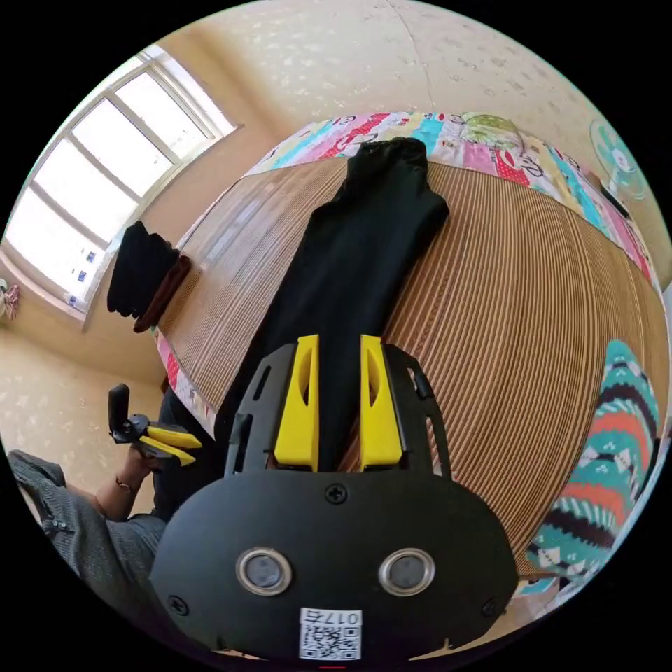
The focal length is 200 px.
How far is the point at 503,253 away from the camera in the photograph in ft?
0.829

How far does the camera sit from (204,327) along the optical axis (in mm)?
430

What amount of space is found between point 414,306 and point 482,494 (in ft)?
0.940

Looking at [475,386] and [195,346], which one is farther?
[195,346]

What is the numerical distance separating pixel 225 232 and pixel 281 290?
0.470m

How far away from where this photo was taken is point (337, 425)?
0.247 m

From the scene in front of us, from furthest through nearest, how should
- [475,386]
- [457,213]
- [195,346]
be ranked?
[195,346] > [457,213] > [475,386]

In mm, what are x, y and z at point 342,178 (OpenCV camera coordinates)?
(15, -467, 444)

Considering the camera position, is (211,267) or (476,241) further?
(211,267)

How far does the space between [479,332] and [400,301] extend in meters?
0.128

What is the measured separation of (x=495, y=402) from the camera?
0.203m

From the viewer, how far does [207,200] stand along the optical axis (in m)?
1.000

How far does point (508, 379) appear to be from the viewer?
20.6 centimetres

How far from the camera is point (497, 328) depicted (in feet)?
0.752

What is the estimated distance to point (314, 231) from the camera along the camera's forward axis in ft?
1.222

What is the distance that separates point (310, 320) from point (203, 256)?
591 mm

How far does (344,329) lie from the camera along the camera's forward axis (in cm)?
28.3

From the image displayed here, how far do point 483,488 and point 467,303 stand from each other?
0.262m

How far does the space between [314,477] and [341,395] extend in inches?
8.22

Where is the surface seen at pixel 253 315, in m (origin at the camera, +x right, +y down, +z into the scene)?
(-0.169, -0.057, 0.376)

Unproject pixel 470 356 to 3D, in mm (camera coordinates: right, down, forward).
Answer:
(181, 18, 233)

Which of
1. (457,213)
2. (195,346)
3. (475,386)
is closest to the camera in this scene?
(475,386)

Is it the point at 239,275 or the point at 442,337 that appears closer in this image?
the point at 442,337
